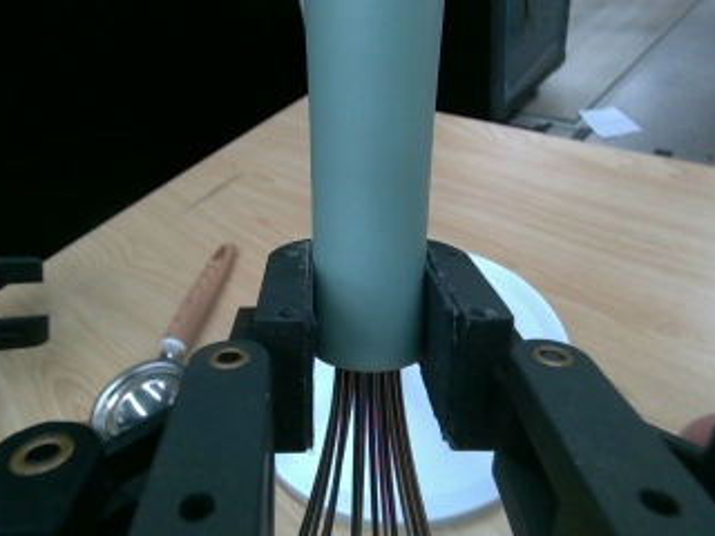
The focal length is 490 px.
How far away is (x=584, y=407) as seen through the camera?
62 millimetres

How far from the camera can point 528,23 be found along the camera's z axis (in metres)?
1.702

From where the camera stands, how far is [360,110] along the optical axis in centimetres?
8.0

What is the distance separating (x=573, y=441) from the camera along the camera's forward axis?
5.6 centimetres

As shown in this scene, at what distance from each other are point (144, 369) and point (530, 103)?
1871mm

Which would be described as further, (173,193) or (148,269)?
(173,193)

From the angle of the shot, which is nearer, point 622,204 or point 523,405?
point 523,405

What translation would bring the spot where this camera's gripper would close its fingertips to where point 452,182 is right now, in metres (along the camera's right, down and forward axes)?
(0.085, -0.087, 0.349)

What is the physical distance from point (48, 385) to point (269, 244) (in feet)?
0.688

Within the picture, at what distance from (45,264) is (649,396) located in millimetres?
536

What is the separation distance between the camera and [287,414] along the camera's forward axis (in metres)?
0.078

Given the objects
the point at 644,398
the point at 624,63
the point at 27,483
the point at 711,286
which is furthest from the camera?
the point at 624,63

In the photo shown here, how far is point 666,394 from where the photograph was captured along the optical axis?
0.910 feet

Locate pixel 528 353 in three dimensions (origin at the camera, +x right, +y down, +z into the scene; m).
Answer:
(0.025, 0.013, 0.073)

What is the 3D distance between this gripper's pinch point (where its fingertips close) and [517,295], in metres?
0.245

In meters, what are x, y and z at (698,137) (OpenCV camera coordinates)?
(1.048, -0.403, 1.533)

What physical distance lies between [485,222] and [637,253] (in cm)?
11.2

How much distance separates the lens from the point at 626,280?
1.119 feet

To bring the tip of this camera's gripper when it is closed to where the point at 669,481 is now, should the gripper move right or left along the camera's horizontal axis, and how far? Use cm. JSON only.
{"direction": "right", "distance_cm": 2.8}

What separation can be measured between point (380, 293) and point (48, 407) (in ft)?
1.193

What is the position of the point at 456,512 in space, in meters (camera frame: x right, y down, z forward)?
(0.049, 0.120, 0.240)

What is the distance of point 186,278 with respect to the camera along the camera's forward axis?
42.7 centimetres

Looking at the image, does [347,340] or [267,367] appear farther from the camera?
[347,340]

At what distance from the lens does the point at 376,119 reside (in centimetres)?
8.0

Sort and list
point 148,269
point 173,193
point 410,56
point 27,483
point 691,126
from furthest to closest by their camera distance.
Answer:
point 691,126 → point 173,193 → point 148,269 → point 410,56 → point 27,483

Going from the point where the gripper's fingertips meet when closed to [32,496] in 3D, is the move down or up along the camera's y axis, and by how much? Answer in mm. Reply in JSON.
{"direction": "down", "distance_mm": 17}

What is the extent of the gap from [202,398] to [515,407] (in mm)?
44
